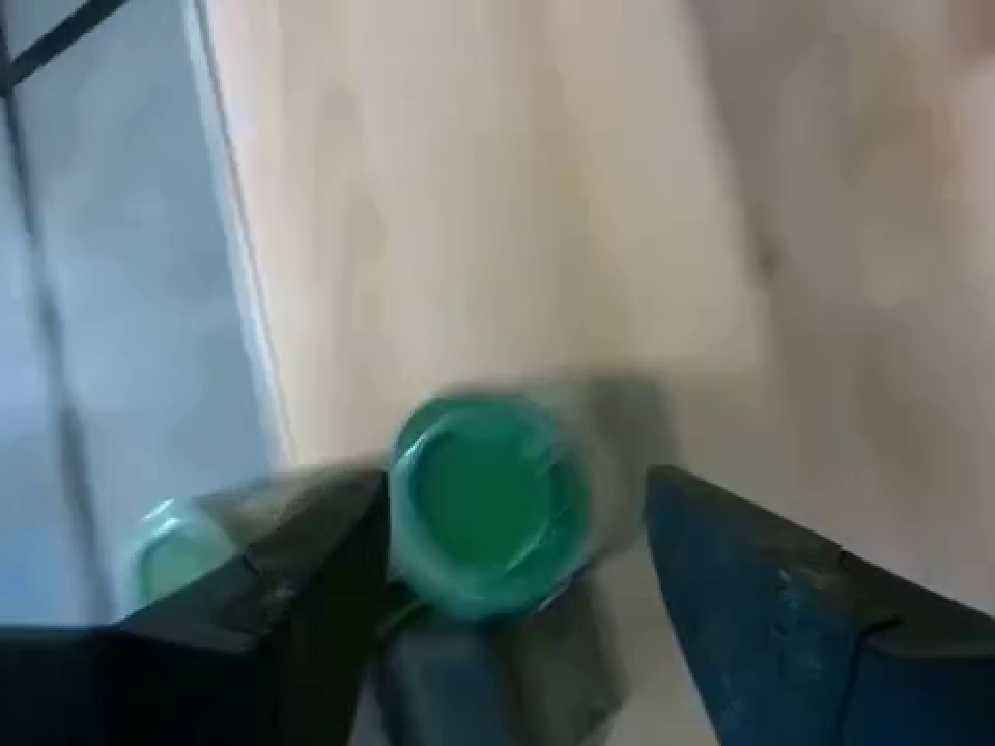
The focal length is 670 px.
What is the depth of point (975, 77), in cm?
21.5
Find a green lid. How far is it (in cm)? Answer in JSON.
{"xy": [490, 506], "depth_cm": 13.2}
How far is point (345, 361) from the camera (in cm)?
27.4
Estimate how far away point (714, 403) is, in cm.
21.2
